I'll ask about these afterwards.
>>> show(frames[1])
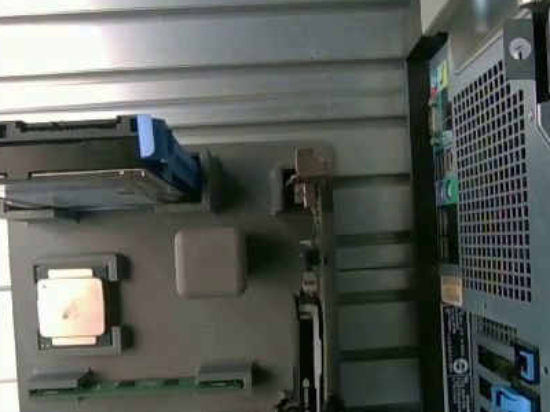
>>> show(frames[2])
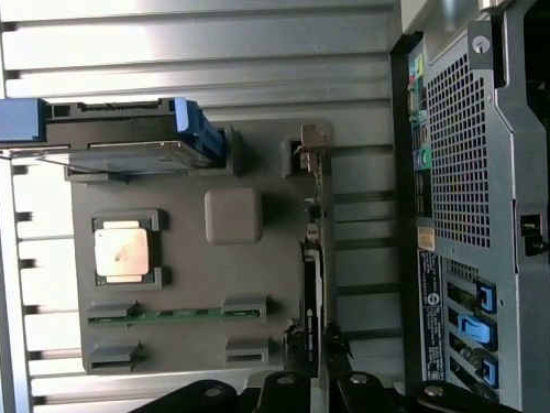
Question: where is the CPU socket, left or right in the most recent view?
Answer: left

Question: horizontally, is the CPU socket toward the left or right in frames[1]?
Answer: left

